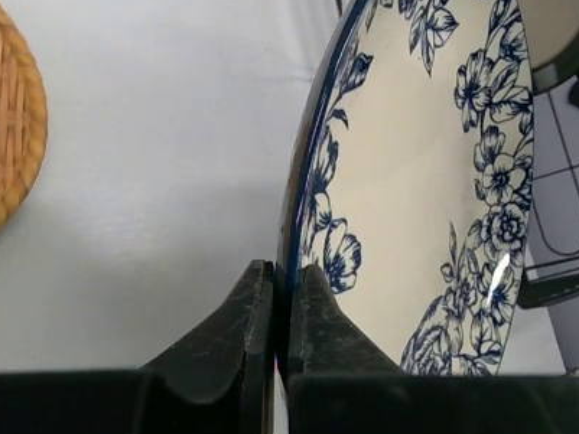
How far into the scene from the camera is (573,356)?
2.512ft

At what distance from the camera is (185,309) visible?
1.151 ft

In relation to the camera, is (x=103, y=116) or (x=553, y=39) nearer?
(x=103, y=116)

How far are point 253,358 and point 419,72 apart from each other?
5.86 inches

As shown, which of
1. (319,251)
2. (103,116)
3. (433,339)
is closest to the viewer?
(319,251)

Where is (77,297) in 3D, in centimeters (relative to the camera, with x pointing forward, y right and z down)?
(30.7, -11.4, 4.3)

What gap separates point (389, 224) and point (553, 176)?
648 mm

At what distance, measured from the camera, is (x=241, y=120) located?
1.411 ft

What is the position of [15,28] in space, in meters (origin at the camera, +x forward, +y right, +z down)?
(0.303, -0.146, -0.101)

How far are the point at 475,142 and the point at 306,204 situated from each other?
0.517 feet

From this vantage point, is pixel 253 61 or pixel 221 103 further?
pixel 253 61

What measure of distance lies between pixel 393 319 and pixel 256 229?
0.208 meters

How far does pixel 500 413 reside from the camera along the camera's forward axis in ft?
0.105

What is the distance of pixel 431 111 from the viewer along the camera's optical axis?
0.218m

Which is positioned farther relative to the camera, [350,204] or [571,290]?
[571,290]

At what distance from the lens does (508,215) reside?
0.282 meters

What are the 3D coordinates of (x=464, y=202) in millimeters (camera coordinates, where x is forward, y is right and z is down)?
(258, 81, -7)

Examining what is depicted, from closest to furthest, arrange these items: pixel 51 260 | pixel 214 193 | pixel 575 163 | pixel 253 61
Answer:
pixel 51 260
pixel 214 193
pixel 253 61
pixel 575 163

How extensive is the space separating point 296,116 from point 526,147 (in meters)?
0.234

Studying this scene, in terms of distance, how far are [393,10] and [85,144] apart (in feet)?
0.734

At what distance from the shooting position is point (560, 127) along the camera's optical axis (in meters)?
0.743

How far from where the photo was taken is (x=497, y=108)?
10.12 inches

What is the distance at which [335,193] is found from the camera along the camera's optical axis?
0.165 metres
